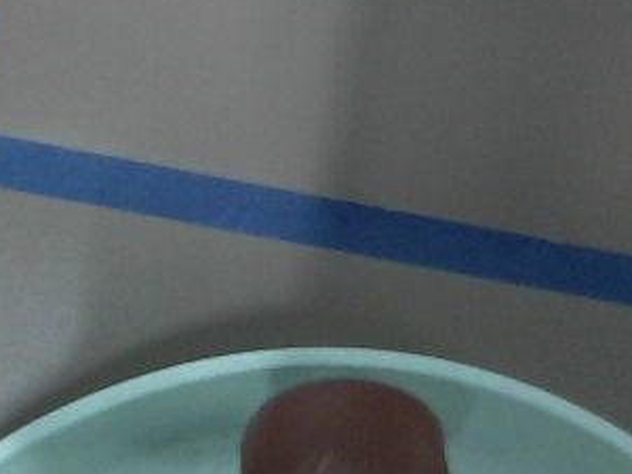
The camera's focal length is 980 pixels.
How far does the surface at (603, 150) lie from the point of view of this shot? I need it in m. 0.199 metres
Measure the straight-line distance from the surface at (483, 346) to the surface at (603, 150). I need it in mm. 46 millimetres
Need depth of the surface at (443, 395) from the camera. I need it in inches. 6.8 inches
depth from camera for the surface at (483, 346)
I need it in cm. 19.6 centimetres
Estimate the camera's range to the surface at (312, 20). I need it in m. 0.192 metres
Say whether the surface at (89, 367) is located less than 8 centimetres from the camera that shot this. No
